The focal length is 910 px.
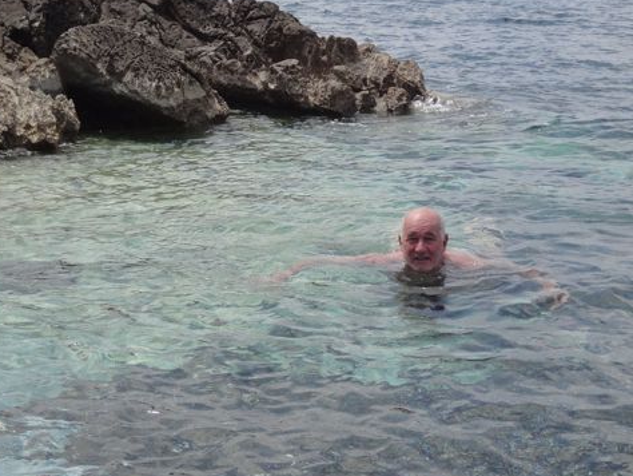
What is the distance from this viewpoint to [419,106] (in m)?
17.9

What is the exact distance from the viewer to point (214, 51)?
17400 mm

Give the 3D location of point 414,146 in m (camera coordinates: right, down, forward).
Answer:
(1.54, -1.43, 14.10)

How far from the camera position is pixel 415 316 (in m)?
6.85

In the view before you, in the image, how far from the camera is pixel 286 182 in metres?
11.6

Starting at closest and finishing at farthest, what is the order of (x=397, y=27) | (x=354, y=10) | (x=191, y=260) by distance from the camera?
(x=191, y=260) → (x=397, y=27) → (x=354, y=10)

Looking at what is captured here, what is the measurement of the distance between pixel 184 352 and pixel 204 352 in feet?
0.45

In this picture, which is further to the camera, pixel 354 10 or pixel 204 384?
pixel 354 10

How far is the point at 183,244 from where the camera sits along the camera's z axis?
8.88 metres

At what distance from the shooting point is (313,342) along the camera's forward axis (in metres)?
6.36

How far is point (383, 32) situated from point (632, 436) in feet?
99.8

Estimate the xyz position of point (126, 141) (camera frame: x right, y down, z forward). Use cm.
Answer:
(-299, -152, 1429)

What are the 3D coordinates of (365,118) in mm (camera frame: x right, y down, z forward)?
(917, -2249, 16981)

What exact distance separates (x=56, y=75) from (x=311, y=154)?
4610 millimetres

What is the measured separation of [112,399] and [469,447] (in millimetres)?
2174

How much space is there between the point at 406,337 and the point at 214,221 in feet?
12.6

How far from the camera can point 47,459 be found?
4.87 metres

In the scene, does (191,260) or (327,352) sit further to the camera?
(191,260)

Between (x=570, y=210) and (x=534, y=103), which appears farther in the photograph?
(x=534, y=103)

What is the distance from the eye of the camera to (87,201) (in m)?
10.6

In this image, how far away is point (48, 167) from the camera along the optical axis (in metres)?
12.3

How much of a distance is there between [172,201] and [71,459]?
598 centimetres

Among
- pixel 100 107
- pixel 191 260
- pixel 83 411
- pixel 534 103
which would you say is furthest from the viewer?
pixel 534 103
